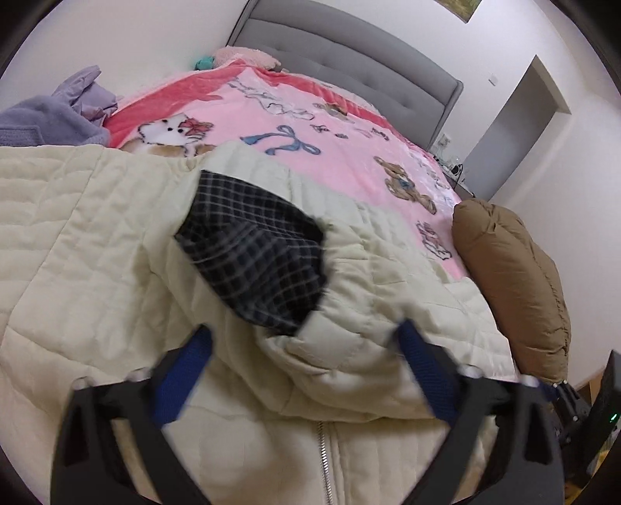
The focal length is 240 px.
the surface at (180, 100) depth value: 41.7cm
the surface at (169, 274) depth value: 13.9cm
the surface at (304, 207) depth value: 21.6cm
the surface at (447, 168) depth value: 145.2cm
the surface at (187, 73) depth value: 51.5cm
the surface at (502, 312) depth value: 36.9cm
